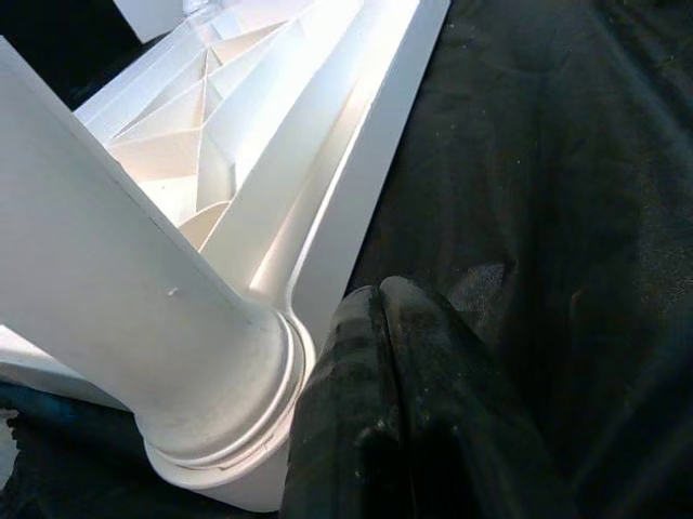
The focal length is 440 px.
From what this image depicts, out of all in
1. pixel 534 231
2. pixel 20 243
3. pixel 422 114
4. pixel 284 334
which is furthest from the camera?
pixel 422 114

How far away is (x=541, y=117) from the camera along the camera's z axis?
206 mm

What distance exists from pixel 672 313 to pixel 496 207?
0.235 feet

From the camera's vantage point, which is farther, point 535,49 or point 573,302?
point 535,49

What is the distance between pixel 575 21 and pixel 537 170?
5.44 inches

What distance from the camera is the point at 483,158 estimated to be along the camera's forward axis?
7.85 inches

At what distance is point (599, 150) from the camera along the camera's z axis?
0.568 feet

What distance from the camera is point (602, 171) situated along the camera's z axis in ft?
0.54

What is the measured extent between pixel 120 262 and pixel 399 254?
0.11 meters

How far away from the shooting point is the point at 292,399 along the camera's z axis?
0.10 metres

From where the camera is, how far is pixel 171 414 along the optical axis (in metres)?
0.10

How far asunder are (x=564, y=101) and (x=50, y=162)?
20.9 cm

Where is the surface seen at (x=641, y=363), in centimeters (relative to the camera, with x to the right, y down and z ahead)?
(7.5, 2.8, 11.1)

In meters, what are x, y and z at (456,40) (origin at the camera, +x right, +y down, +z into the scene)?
(0.073, -0.142, 0.295)

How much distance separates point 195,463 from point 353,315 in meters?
0.06

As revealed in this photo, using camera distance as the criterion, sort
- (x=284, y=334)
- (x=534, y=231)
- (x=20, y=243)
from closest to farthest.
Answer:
(x=20, y=243) < (x=284, y=334) < (x=534, y=231)

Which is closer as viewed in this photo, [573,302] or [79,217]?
[79,217]

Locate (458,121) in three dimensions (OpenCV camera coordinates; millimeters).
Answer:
(58, -68, 229)

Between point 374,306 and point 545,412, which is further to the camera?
point 545,412

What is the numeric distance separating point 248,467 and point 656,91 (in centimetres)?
21.4

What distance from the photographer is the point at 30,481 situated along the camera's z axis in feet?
0.50

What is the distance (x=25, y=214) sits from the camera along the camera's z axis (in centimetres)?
7.3

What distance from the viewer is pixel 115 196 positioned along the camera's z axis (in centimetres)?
8.2
